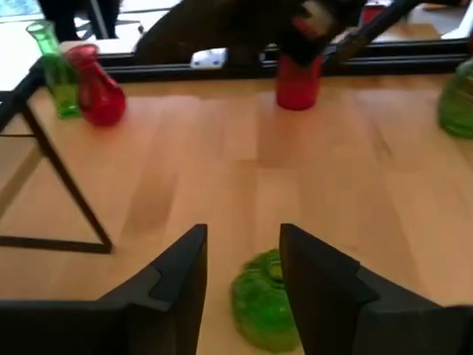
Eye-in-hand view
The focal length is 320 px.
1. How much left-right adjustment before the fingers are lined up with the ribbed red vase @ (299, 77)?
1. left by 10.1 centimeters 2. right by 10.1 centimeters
2.
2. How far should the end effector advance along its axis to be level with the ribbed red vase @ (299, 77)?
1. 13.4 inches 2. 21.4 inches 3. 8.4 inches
1.
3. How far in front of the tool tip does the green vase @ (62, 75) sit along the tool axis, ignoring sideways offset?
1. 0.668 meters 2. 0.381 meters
2.
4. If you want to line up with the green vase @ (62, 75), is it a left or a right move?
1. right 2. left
2.
